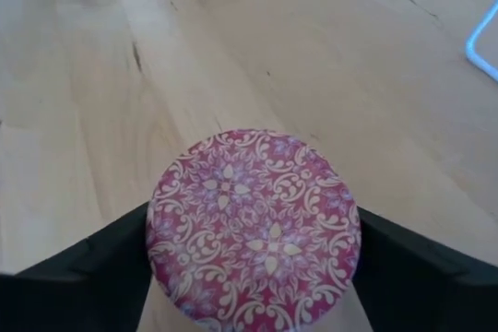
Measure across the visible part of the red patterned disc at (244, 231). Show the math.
True size ≈ 5.8 cm
Edges: (147, 231), (360, 231)
Size in the image = 360 - 147 = 213 px
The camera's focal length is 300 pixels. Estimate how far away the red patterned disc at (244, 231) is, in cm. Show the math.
Depth = focal length × true size / size in the image = 300 × 5.8 / 213 = 8.2 cm
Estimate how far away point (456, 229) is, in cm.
11.2
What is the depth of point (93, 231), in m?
0.131
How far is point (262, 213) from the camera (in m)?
0.083
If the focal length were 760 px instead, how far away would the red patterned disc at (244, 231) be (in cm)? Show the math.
Depth = focal length × true size / size in the image = 760 × 5.8 / 213 = 20.7 cm
